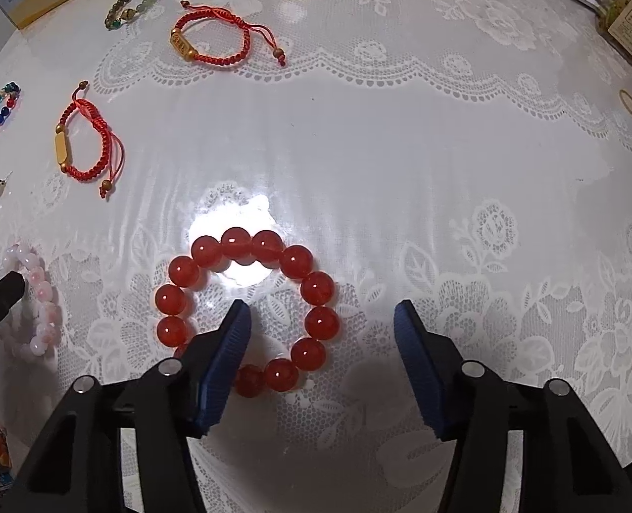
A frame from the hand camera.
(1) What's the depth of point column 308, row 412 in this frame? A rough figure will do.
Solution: About 12cm from the camera.
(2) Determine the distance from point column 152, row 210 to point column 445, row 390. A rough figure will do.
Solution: roughly 14cm
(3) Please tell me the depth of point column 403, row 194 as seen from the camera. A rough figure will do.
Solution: I'd estimate 14cm.
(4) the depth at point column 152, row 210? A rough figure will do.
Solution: Estimated at 14cm.
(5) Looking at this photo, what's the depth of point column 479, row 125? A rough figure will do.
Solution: Close to 14cm.
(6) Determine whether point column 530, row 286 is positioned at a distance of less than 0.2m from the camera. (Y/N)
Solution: Y
